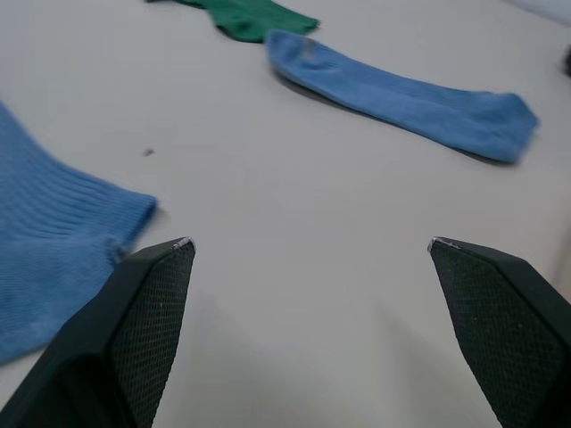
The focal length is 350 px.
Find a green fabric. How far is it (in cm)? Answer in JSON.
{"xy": [244, 20], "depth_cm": 31.7}
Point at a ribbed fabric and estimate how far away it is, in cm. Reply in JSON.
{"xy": [491, 125], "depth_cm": 26.7}
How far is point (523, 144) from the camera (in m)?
0.261
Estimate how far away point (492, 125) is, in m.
0.267
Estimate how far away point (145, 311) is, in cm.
6.8
